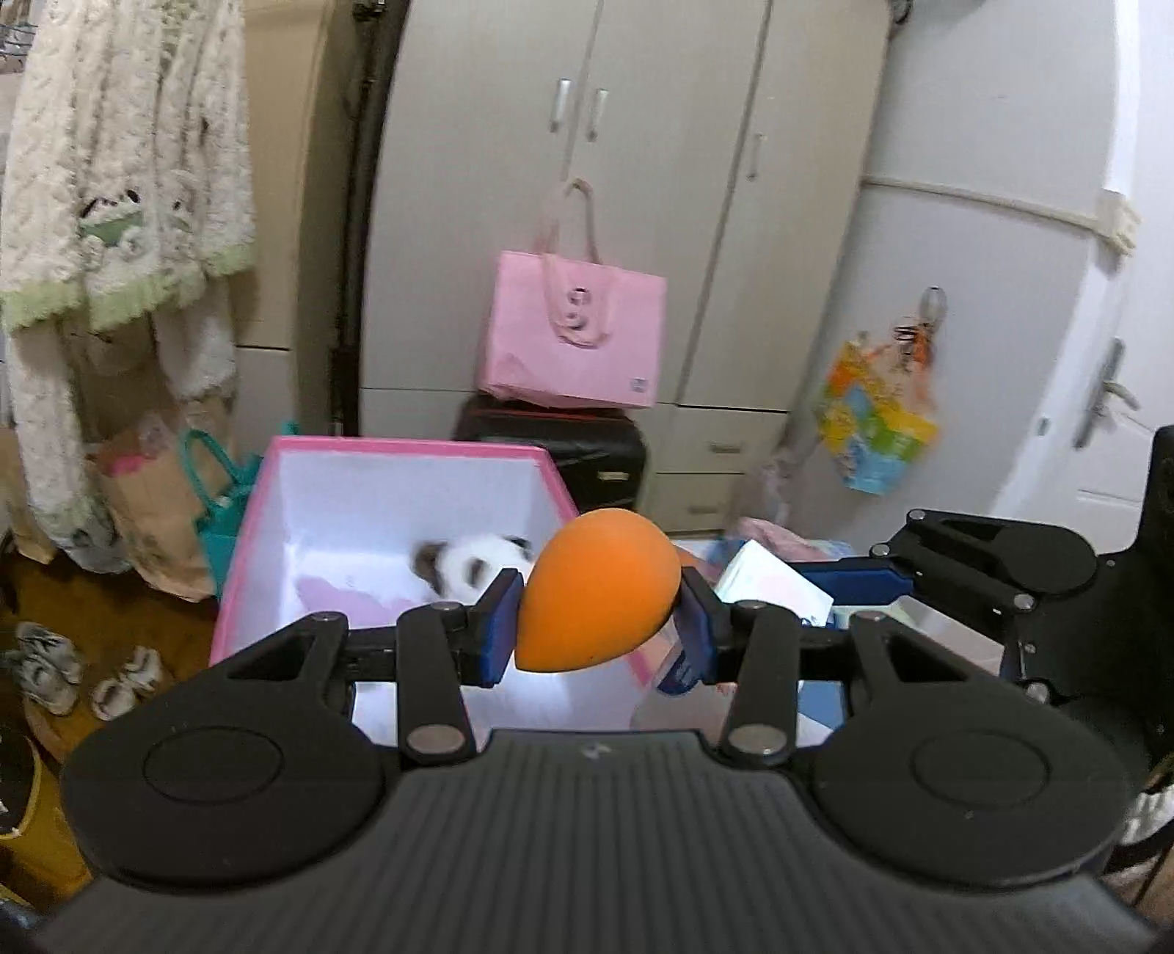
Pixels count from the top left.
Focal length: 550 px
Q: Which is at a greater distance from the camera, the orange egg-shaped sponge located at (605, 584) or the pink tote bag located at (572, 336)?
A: I'd go with the pink tote bag.
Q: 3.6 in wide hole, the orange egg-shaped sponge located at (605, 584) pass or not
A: Yes.
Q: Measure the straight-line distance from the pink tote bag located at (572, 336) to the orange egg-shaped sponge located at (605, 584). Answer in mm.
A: Around 857 mm.
